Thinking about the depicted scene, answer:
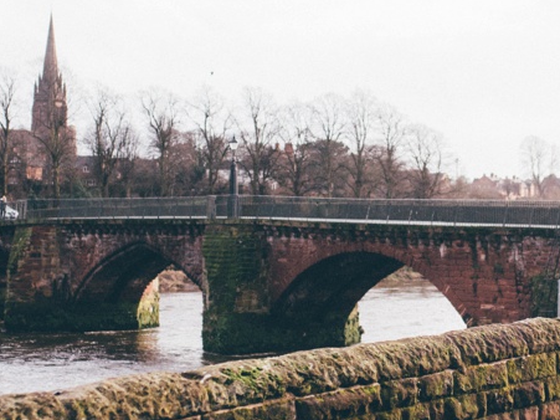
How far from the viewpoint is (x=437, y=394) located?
25.0 ft

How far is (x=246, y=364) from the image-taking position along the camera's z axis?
6.73 m

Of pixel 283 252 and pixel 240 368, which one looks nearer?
pixel 240 368

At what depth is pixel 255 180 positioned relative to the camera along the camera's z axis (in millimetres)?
80146

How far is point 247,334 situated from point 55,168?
33.8 meters

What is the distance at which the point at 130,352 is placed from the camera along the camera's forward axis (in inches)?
1672

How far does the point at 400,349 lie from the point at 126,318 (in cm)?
4509

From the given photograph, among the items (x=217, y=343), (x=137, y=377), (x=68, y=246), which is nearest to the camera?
(x=137, y=377)

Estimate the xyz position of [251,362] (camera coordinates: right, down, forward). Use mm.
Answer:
(-151, 839, 6790)

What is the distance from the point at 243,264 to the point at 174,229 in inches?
177

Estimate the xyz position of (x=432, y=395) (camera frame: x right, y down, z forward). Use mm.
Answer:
(955, 1163, 7575)

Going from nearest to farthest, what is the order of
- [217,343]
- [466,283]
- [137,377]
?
[137,377]
[466,283]
[217,343]

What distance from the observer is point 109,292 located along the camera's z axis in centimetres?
5116

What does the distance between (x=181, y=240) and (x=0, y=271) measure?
548 inches

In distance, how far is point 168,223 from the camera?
150 feet

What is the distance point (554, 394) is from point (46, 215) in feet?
152

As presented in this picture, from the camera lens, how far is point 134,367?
126ft

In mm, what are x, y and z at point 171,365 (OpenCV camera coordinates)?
(-3202, 4688, 37340)

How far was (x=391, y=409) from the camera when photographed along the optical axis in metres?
7.31

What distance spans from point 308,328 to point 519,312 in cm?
1088

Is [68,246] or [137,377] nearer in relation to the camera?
[137,377]

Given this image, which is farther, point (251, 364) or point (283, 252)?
point (283, 252)

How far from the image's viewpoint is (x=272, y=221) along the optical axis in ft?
136
